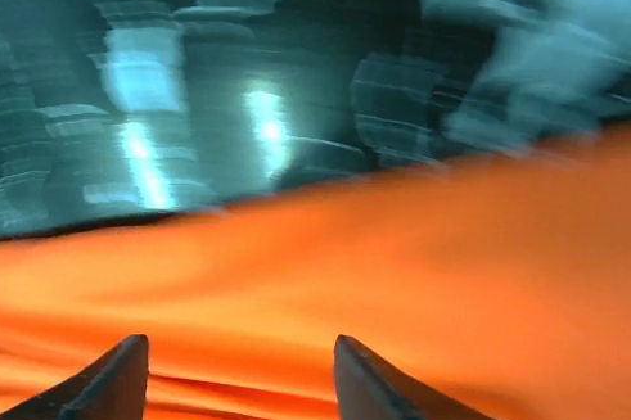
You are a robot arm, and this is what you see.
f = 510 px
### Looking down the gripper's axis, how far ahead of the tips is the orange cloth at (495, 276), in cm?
2.2cm

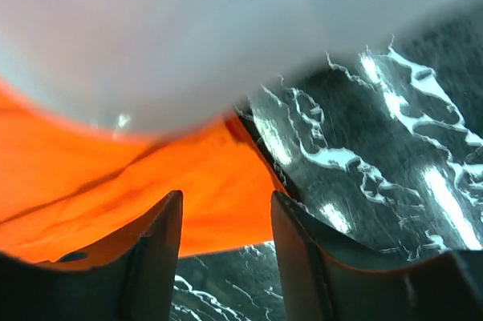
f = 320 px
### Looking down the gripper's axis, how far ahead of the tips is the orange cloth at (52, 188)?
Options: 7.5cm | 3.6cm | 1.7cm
7.5cm

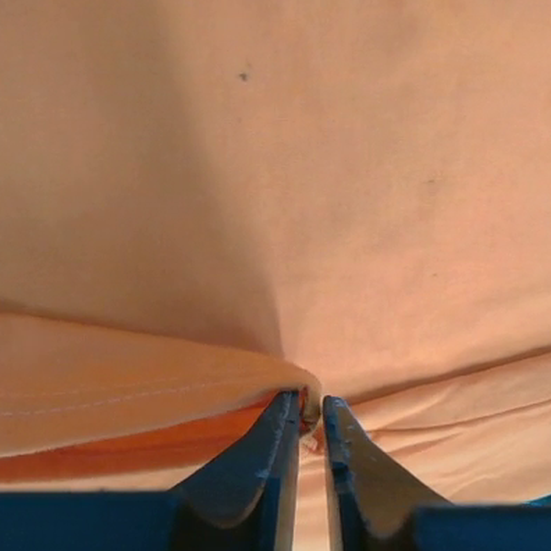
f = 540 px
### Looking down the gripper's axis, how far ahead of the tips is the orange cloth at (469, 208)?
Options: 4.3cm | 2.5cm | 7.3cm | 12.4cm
7.3cm

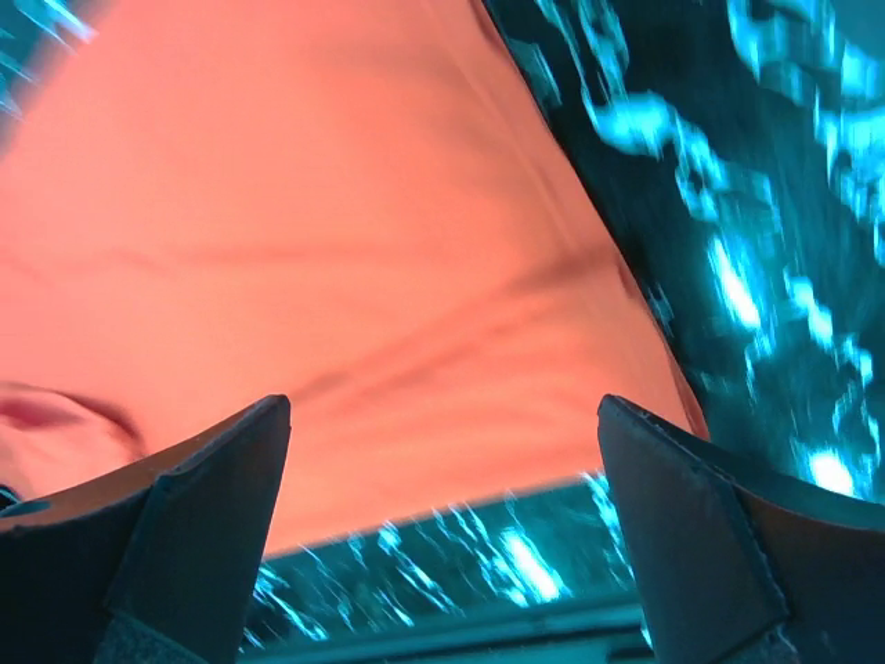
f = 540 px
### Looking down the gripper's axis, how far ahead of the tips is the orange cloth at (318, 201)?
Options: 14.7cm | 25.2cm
14.7cm

